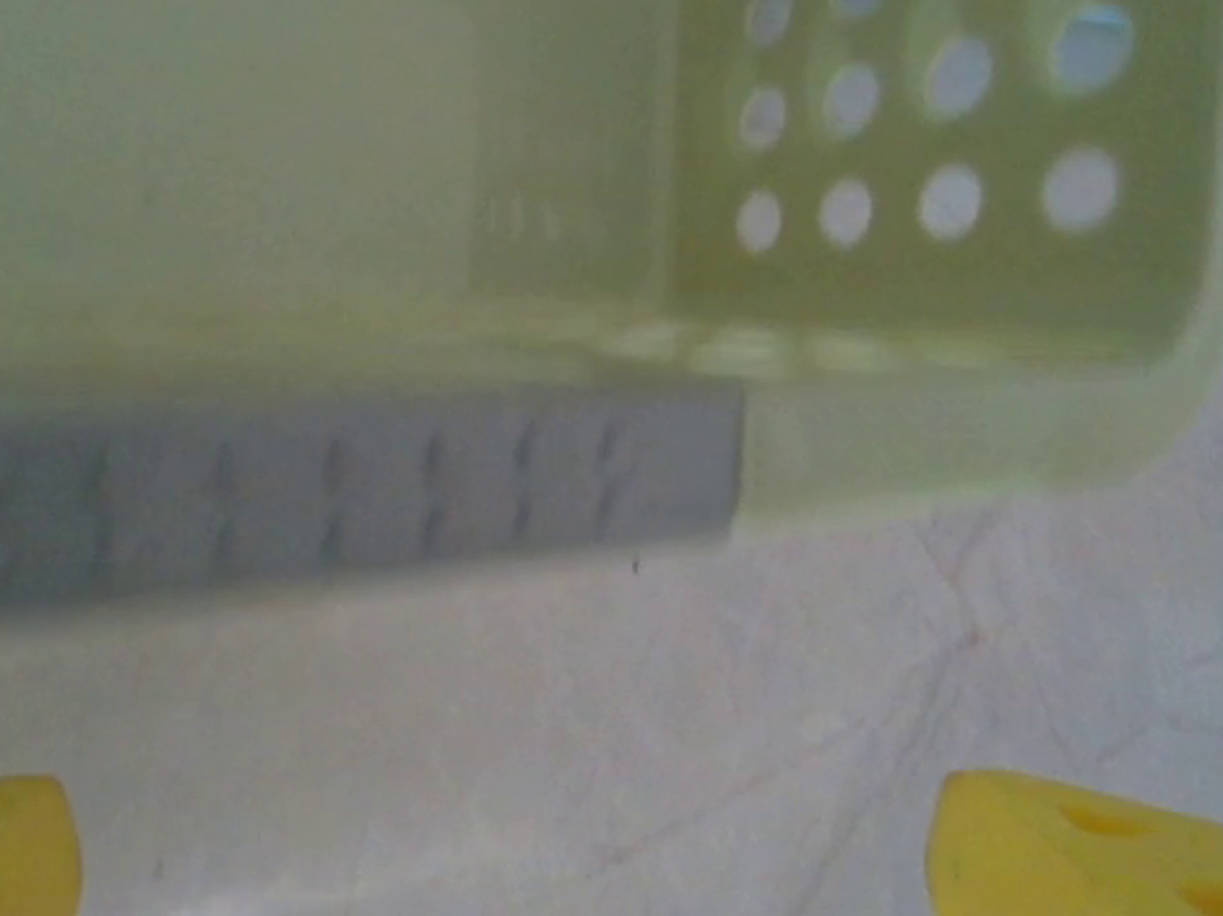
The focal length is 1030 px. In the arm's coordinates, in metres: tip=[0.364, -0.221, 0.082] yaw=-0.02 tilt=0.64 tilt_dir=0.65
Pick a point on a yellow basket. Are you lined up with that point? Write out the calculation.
Yellow basket: at (100, 105)
Spot straight below the gripper: (283, 662)
Offset right in the picture ≈ -0.022 m
Offset up in the picture ≈ 0.075 m
Picture right, in the arm's axes = (cos(yaw), sin(yaw)) = (cos(-0.02), sin(-0.02)) = (1.000, -0.020)
Picture up, in the arm's axes = (-sin(yaw), cos(yaw)) = (0.020, 1.000)
Move = offset right × picture right + offset up × picture up = -0.022 × (1.000, -0.020) + 0.075 × (0.020, 1.000) = (-0.020, 0.075) m
Target = tip + move = (0.364, -0.221) + (-0.020, 0.075) = (0.344, -0.146) m
Distance to move = √((-0.020)² + 0.075²) = 0.078 m
Lined up (within 0.02 m)? 0.078 ≥ 0.02, so no
